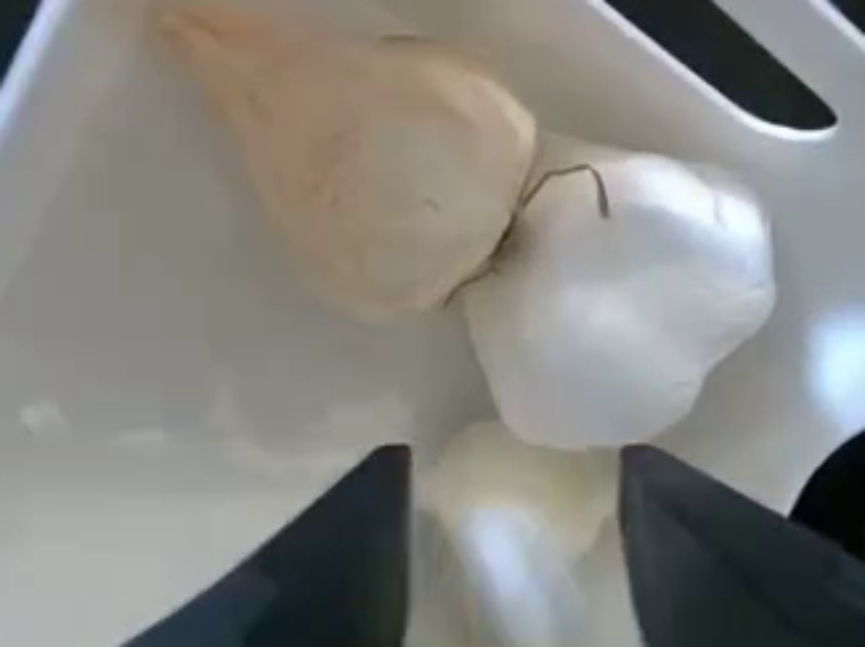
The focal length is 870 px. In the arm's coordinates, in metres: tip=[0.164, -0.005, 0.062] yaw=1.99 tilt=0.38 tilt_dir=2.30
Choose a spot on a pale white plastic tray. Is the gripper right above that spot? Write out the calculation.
Pale white plastic tray: pixel (11, 377)
Going straight down, the gripper lands at: (389, 366)
Gap right in the picture: about -0.067 m
Gap up in the picture: about 0.004 m
Picture right, in the arm's axes = (cos(yaw), sin(yaw)) = (cos(1.99), sin(1.99)) = (-0.407, 0.913)
Picture up, in the arm's axes = (-sin(yaw), cos(yaw)) = (-0.913, -0.407)
Move = gap right * picture right + gap up * picture up = -0.067 * (-0.407, 0.913) + 0.004 * (-0.913, -0.407) = (0.024, -0.063) m
Goal = tip + move = (0.164, -0.005) + (0.024, -0.063) = (0.188, -0.068) m
Length of the move = sqrt(0.024^2 + (-0.063)^2) = 0.067 m
Lined up (within 0.02 m)? 0.067 >= 0.02, so no
